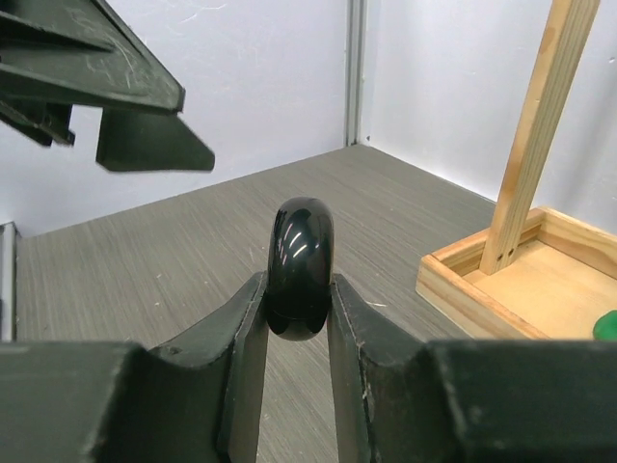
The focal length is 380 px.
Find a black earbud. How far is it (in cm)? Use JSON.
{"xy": [301, 259], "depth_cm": 11.1}
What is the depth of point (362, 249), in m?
0.546
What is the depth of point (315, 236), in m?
0.115
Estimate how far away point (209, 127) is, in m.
0.733
